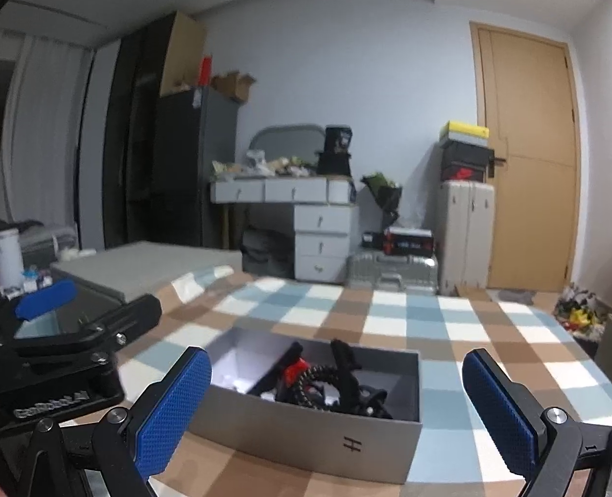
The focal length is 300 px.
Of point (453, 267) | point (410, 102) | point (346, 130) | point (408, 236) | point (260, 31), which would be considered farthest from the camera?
point (260, 31)

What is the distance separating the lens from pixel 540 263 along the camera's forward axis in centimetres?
178.7

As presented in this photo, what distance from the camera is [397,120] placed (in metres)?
1.96

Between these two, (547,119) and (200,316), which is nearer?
(200,316)

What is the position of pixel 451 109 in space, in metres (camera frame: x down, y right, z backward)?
(-1.021, 1.015, -1.829)

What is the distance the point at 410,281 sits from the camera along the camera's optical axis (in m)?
1.42

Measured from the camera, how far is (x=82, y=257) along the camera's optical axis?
2.169 feet

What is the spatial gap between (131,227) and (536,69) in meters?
3.59

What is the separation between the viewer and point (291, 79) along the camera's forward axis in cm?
213.8

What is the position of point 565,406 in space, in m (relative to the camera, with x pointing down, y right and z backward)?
(0.162, 0.263, -0.191)

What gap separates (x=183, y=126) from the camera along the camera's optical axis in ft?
6.28

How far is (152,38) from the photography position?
6.491 feet

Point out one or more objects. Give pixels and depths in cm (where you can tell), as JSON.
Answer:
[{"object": "beaded strand", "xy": [304, 385]}, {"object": "cloth", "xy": [452, 329], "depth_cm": 40.9}, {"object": "grey box", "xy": [311, 440], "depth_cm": 17.0}]

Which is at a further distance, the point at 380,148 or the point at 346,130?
the point at 380,148

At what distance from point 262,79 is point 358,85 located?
79.5 cm

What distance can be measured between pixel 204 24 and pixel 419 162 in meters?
2.49

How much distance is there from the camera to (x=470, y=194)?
4.739ft

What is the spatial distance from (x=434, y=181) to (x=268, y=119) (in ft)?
4.46
